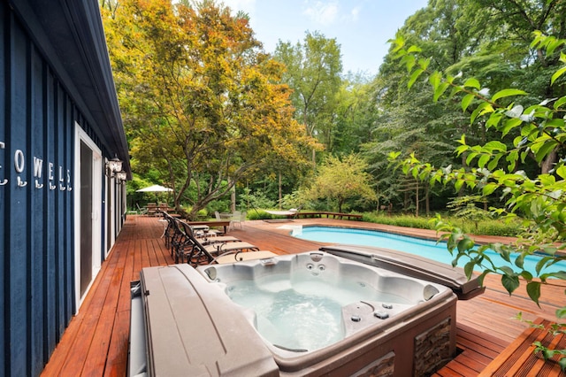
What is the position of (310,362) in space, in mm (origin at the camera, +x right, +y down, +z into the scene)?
(140, 875, 1250)

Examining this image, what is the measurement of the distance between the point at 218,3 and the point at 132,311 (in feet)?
28.0

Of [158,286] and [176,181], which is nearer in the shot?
[158,286]

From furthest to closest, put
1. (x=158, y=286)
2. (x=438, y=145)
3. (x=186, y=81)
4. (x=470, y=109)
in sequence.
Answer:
(x=438, y=145) → (x=470, y=109) → (x=186, y=81) → (x=158, y=286)

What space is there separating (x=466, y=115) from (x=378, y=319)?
12193 mm

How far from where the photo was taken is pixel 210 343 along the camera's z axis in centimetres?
122

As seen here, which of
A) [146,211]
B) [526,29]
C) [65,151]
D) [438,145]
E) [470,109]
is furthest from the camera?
[146,211]

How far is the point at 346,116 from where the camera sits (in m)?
19.1

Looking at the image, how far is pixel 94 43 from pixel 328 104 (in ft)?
55.9

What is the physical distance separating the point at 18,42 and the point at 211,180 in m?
8.41

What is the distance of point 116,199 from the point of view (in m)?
6.93

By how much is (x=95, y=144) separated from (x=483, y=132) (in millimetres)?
12842

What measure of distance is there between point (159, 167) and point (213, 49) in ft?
19.3

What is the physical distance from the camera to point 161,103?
7199mm

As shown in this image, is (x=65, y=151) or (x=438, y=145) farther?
(x=438, y=145)

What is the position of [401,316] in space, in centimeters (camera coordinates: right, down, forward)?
(82, 88, 172)

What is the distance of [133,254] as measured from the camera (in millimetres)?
4902

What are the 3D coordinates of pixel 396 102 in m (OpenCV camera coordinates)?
(5.86, -4.45, 12.80)

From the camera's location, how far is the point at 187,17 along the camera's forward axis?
6.04 meters

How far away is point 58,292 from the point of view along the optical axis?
2.11 m

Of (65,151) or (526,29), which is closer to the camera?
(65,151)

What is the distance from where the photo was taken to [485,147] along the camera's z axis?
911 mm

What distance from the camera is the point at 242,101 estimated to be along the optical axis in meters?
7.40
